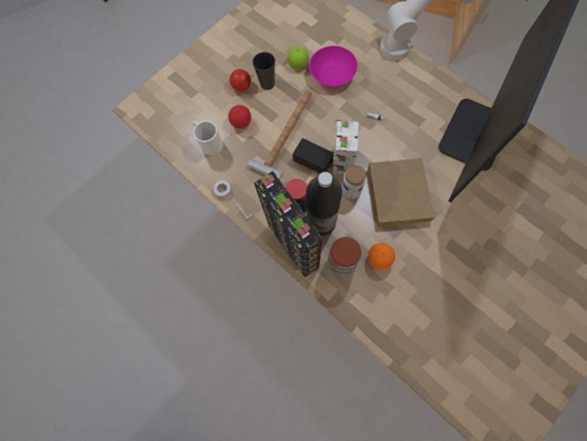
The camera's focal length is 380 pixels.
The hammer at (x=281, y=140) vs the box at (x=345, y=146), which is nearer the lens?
Out of the hammer at (x=281, y=140) and the box at (x=345, y=146), closest to the camera is the box.
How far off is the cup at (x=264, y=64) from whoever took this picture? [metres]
The camera is separated from the cup at (x=264, y=64) by 1.259 m.
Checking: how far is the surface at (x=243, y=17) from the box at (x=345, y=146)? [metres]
The estimated distance from the box at (x=345, y=146) to the surface at (x=243, y=17) is 0.723 m.
